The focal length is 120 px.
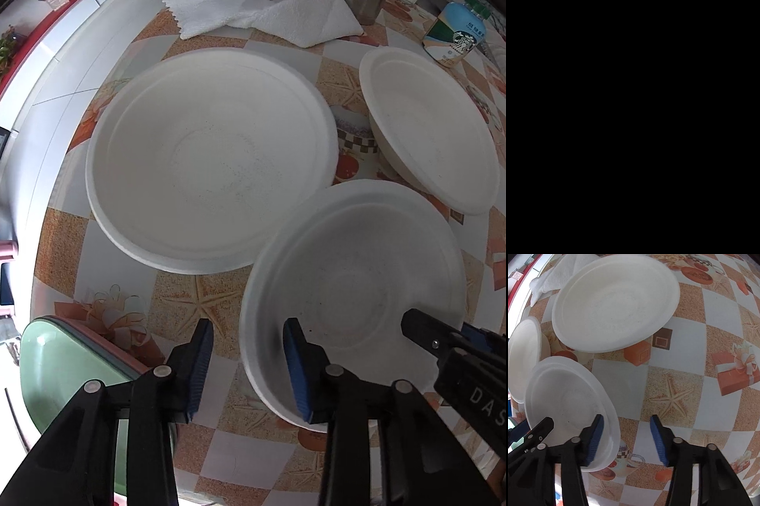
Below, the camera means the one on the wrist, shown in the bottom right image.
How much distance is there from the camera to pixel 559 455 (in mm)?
54

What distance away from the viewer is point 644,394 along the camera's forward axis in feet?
0.487

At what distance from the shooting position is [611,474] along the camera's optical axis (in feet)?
0.503

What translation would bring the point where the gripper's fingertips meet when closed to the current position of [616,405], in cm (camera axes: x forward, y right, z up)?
(2.6, -1.6, 1.1)

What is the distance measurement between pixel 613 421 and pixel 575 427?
3.51 inches

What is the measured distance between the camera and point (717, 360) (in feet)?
0.446

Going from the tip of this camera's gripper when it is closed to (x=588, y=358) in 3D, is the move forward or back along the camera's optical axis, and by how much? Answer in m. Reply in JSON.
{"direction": "forward", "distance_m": 0.031}

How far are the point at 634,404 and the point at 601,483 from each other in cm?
17.0

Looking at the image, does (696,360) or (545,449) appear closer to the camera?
(545,449)

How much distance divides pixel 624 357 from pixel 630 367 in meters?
0.015

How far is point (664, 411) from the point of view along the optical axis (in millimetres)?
145

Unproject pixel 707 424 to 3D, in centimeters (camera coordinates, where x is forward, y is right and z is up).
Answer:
(13.8, 10.4, -6.0)

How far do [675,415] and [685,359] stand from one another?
2.86 inches

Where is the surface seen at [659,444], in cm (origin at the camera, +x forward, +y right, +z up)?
(8.2, 2.0, -5.0)

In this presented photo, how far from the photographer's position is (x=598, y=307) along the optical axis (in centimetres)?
15.5

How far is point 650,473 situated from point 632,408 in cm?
11.6

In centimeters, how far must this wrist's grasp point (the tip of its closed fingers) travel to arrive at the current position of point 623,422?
2.8

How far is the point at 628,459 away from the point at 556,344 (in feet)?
0.735

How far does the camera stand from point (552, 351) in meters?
0.173

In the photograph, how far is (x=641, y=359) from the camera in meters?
0.148

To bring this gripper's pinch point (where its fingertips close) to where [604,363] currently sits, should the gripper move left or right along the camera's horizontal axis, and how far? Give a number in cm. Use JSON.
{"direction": "left", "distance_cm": 3.2}

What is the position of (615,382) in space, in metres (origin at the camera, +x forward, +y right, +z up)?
(0.153, -0.024, -0.003)

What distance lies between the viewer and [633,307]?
146 millimetres

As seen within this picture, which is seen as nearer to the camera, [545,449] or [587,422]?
[545,449]

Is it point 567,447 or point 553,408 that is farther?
point 553,408
